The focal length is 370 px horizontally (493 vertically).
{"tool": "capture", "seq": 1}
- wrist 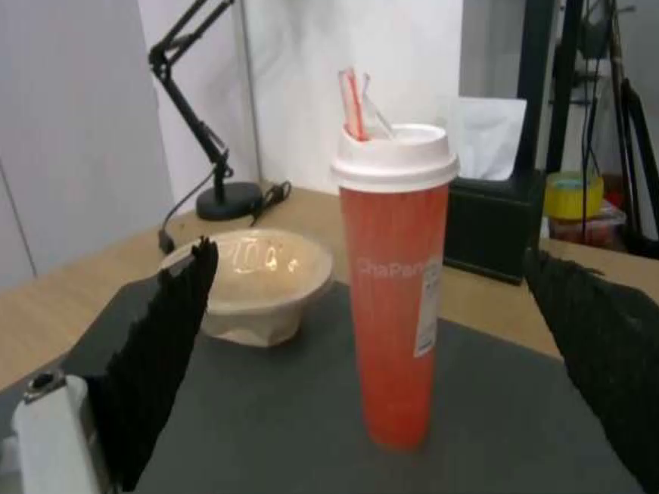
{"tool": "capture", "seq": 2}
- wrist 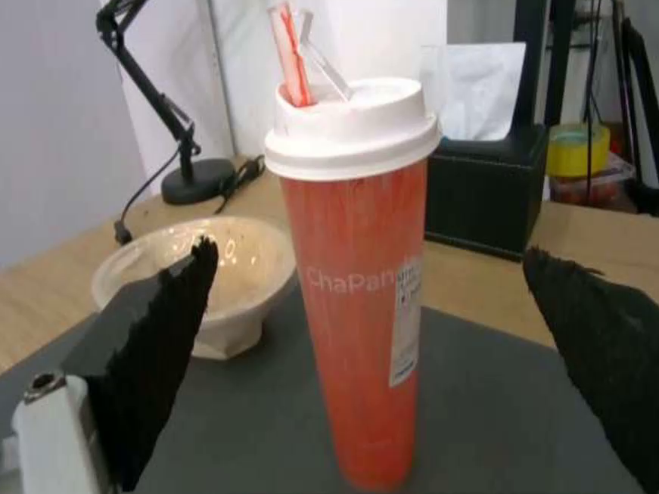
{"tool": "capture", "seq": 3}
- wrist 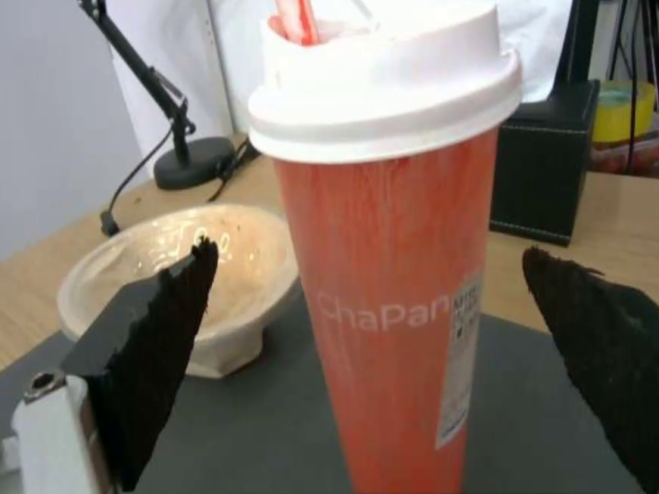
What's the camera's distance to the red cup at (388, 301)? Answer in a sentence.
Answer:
The range from the camera to the red cup at (388, 301) is 0.113 m.
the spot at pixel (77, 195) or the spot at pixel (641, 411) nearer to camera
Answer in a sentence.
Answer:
Of the spot at pixel (77, 195) and the spot at pixel (641, 411), the camera is closer to the spot at pixel (641, 411).
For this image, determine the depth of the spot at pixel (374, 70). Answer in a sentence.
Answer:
From the viewpoint of this photo, the spot at pixel (374, 70) is 0.092 m away.
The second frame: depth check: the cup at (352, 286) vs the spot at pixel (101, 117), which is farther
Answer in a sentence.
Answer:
Ranking the cup at (352, 286) and the spot at pixel (101, 117) by depth, the farther comes out as the spot at pixel (101, 117).
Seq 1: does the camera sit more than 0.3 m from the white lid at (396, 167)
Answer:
Nope
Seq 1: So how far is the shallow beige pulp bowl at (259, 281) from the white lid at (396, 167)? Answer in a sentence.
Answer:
The distance separating the shallow beige pulp bowl at (259, 281) and the white lid at (396, 167) is roughly 0.285 m.
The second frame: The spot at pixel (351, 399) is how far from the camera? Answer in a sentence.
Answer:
Along the camera's viewing axis, the spot at pixel (351, 399) is 0.211 m out.
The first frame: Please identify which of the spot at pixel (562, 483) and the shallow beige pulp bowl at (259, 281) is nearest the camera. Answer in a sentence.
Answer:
Between the spot at pixel (562, 483) and the shallow beige pulp bowl at (259, 281), the one closer to the camera is the spot at pixel (562, 483).
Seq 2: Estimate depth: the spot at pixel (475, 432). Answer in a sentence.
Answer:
The spot at pixel (475, 432) lies at roughly 0.265 m from the camera.
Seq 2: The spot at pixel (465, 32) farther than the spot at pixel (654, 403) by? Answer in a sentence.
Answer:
The spot at pixel (465, 32) is farther from the camera than the spot at pixel (654, 403) by 0.522 m.
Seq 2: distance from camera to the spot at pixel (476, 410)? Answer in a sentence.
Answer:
The distance from the camera to the spot at pixel (476, 410) is 0.280 m.
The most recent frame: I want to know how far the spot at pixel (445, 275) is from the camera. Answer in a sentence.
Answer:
The spot at pixel (445, 275) is at a depth of 0.110 m.
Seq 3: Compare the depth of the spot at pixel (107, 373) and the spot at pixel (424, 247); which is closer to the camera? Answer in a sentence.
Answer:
Depth-wise, of the spot at pixel (107, 373) and the spot at pixel (424, 247), the nearer is the spot at pixel (107, 373).
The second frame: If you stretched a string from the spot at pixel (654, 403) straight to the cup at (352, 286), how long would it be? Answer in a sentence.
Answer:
The vector from the spot at pixel (654, 403) to the cup at (352, 286) has a length of 0.120 m.
